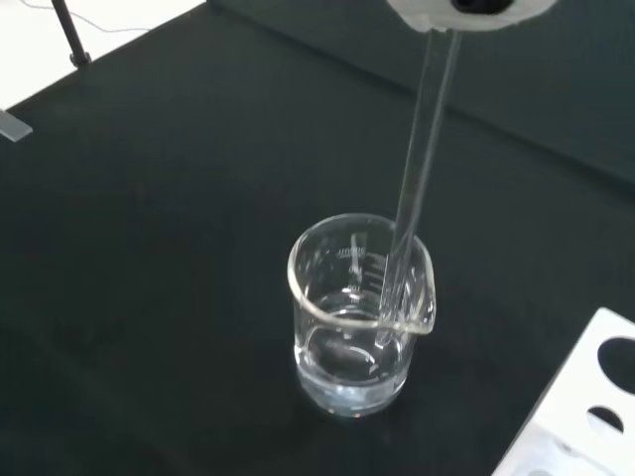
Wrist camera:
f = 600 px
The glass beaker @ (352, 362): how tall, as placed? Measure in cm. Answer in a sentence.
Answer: In this pose, the height of the glass beaker @ (352, 362) is 9.6cm.
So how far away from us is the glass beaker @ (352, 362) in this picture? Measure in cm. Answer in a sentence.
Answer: The camera is separated from the glass beaker @ (352, 362) by 29.0cm.
